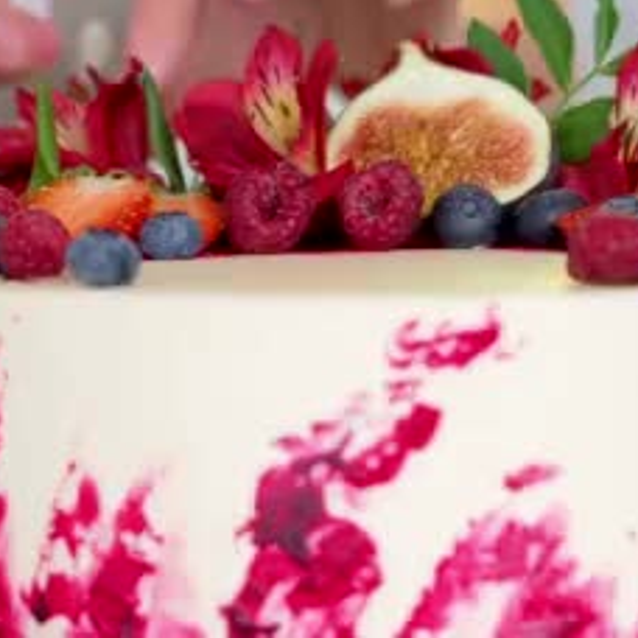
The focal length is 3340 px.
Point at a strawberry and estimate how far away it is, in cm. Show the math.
Location: (96, 202)
Opposite edges: (26, 200), (149, 205)
Apparent size = sqrt((149 - 26)**2 + (205 - 200)**2) = 123 px
Physical size ~ 2.5 cm
Distance = focal length * physical size / apparent size = 3340 * 2.5 / 123 = 67.9 cm
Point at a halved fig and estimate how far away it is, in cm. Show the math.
Location: (446, 130)
Opposite edges: (345, 110), (552, 149)
Apparent size = sqrt((552 - 345)**2 + (149 - 110)**2) = 211 px
Physical size ~ 4.4 cm
Distance = focal length * physical size / apparent size = 3340 * 4.4 / 211 = 69.6 cm
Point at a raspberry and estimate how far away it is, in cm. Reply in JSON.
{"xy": [617, 250], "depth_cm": 60.8}
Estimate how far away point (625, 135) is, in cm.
69.7
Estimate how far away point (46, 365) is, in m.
0.63
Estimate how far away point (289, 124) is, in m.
0.70
